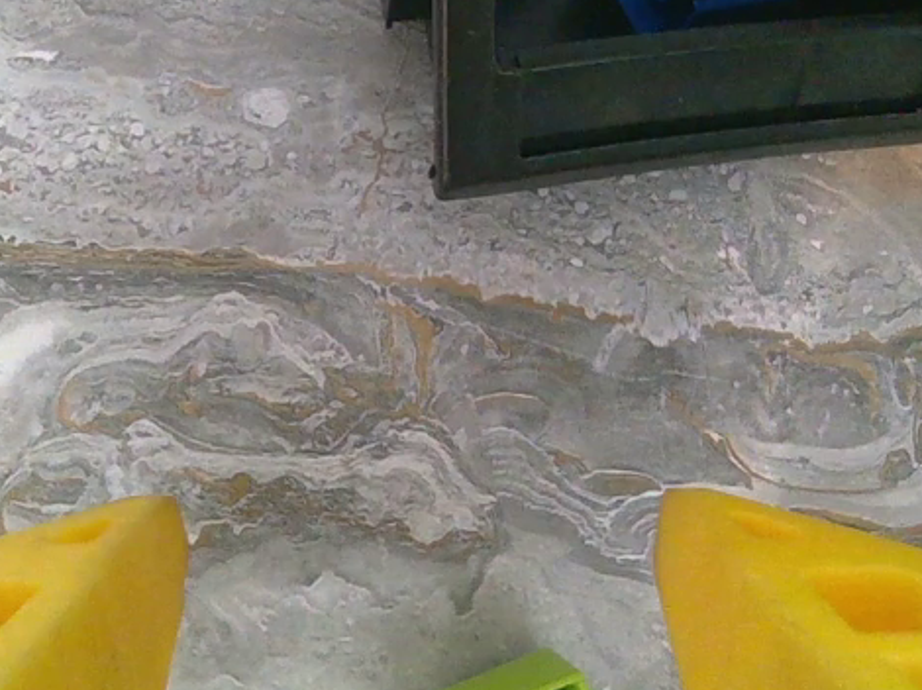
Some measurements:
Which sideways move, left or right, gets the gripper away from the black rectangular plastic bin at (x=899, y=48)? left
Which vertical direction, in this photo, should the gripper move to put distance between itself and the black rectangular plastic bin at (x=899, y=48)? down
